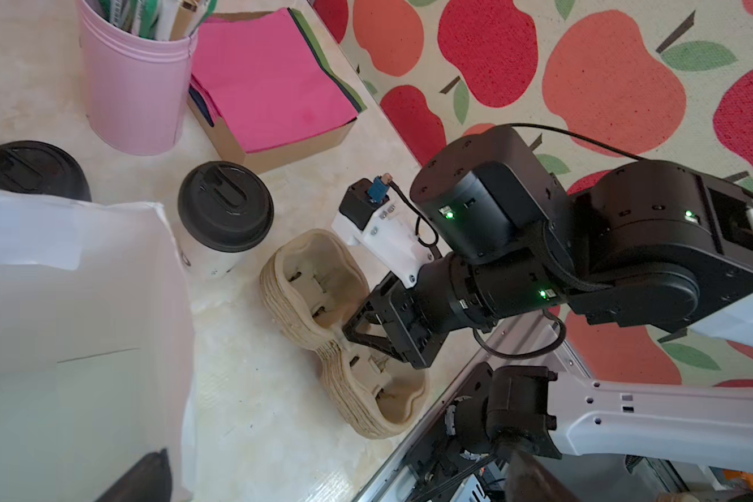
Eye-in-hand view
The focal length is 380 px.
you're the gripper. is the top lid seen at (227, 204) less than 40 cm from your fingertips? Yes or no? Yes
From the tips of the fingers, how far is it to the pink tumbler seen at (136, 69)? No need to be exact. 38 cm
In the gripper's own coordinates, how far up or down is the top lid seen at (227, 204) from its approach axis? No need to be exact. Down by 3 cm
